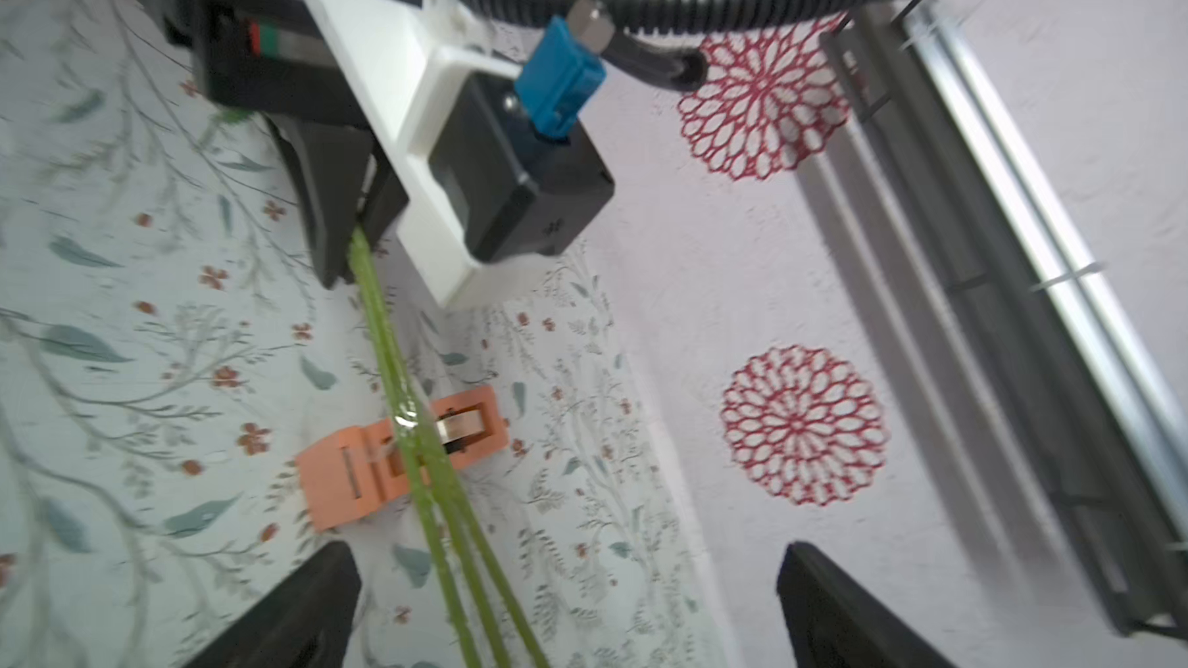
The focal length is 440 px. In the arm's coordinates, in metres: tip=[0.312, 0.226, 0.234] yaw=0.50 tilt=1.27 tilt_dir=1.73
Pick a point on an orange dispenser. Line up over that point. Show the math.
Orange dispenser: pixel (349, 467)
Where the gripper would land: (241, 630)
Offset right in the image ≈ 0.007 m
Offset up in the image ≈ 0.065 m
Image right, in the arm's axes = (cos(yaw), sin(yaw)) = (cos(0.50), sin(0.50)) = (0.878, 0.479)
Image up, in the arm's axes = (-sin(yaw), cos(yaw)) = (-0.479, 0.878)
Move = offset right * image right + offset up * image up = 0.007 * (0.878, 0.479) + 0.065 * (-0.479, 0.878) = (-0.025, 0.060) m
Target = tip + move = (0.312, 0.226) + (-0.025, 0.060) = (0.287, 0.286) m
Distance to move = sqrt((-0.025)^2 + 0.060^2) = 0.065 m
Lined up before the move (within 0.02 m)? 0.065 >= 0.02, so no
